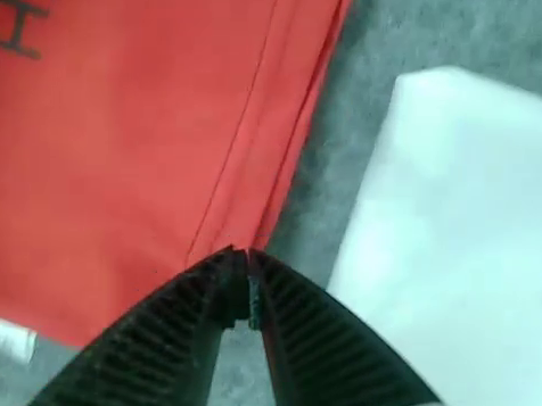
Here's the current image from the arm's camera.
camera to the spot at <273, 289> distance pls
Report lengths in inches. 4.7 inches or so.
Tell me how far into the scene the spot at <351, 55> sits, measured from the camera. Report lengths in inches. I'd say 6.8 inches.
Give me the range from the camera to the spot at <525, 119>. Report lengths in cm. Somewhere near 17.4 centimetres.
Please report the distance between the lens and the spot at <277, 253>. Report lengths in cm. 20.1 centimetres.
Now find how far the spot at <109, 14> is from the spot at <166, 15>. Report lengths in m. I'd say 0.018 metres.
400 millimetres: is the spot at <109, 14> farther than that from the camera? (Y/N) N
